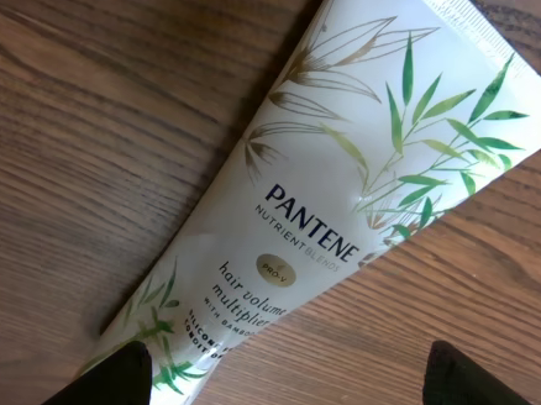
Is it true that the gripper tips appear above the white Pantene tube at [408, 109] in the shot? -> no
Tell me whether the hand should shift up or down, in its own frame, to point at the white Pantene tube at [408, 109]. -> up
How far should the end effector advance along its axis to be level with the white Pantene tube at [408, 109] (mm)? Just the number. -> 39
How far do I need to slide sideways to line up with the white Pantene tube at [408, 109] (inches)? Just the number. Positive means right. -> +1.4
